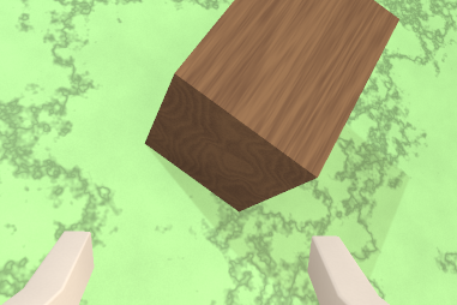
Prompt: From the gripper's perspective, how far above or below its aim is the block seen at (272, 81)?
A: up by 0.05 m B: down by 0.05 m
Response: A

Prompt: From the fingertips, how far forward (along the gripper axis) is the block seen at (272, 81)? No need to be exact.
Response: 0.03 m

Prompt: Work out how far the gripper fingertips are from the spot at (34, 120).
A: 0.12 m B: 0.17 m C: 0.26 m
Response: A

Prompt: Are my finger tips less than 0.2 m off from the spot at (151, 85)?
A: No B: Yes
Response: B

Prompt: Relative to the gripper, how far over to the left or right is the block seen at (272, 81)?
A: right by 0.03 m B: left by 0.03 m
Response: A

